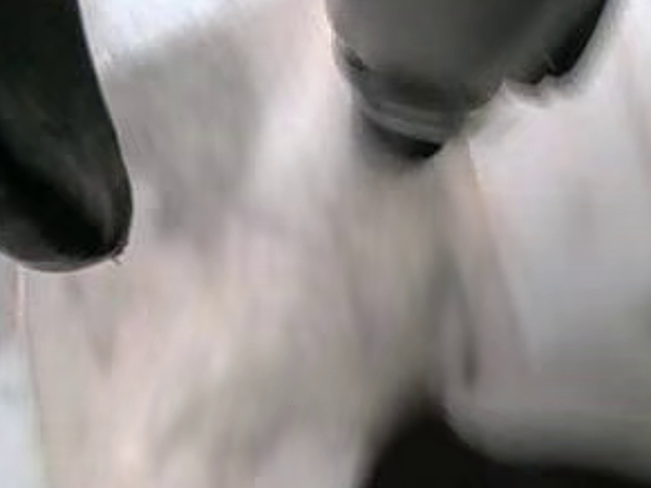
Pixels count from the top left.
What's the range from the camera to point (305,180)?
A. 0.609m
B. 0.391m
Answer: A. 0.609m
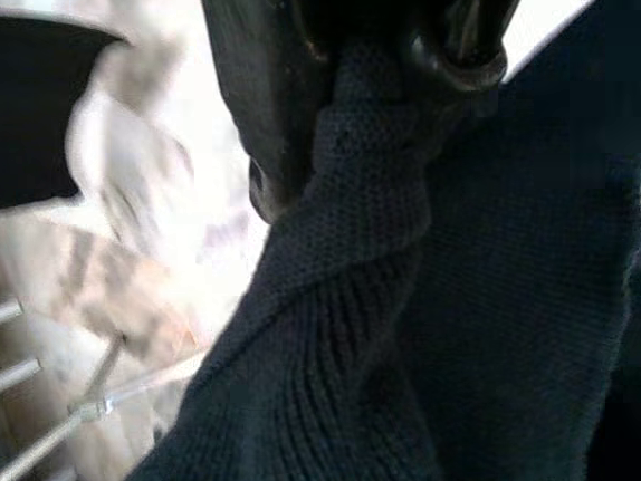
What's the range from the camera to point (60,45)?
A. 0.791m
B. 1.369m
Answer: A. 0.791m
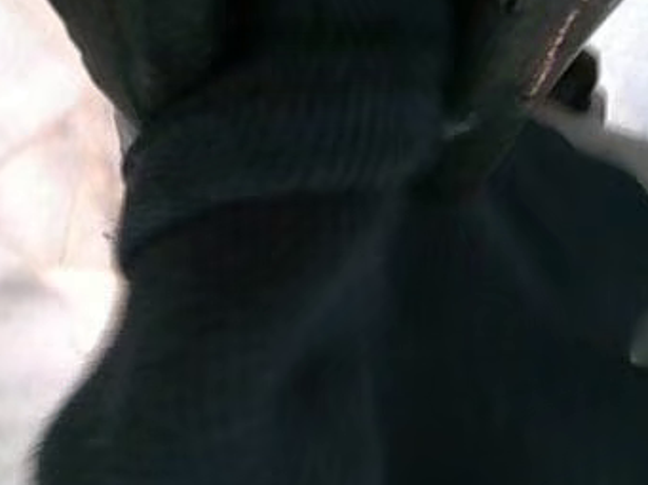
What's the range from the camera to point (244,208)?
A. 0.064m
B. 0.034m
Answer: A. 0.064m
